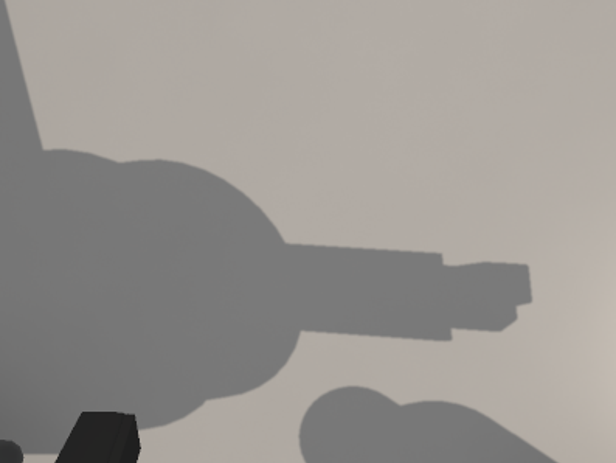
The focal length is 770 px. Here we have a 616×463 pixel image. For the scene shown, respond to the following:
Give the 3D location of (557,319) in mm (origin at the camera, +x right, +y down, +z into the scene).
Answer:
(67, 24, 205)

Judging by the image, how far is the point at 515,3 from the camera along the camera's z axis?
7.66 inches

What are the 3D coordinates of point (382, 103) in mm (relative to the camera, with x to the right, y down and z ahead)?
(20, -34, 203)

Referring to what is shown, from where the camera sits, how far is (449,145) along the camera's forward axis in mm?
203

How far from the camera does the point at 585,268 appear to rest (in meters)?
0.202

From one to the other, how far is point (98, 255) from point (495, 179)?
112 mm

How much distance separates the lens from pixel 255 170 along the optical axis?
8.32 inches

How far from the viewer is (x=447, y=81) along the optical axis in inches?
7.88

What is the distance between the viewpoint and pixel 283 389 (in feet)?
0.722

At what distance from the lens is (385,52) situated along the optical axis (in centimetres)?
20.1

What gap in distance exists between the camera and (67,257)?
223mm

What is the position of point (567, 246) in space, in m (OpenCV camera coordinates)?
(0.069, 0.004, 0.202)

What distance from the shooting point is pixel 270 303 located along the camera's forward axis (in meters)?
0.217

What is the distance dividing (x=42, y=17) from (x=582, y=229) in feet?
0.510
